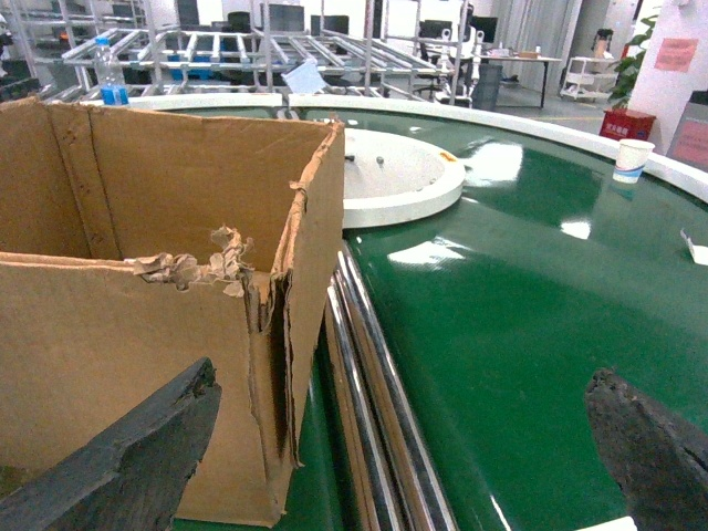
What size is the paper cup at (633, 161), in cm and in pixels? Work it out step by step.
Actual size ≈ 10.0 cm
Endpoints: (629, 182), (638, 139)
Size in pixels = √((638 - 629)² + (182 - 139)²) = 44 px
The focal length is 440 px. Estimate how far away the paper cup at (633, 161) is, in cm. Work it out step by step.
Distance = focal length · actual size / size in pixels = 440 · 10.0 / 44 = 100.0 cm
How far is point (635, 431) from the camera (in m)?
0.085
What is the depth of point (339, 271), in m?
0.590
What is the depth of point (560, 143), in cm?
130.8
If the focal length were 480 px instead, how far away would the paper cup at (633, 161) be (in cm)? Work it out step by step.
Distance = focal length · actual size / size in pixels = 480 · 10.0 / 44 = 109.1 cm
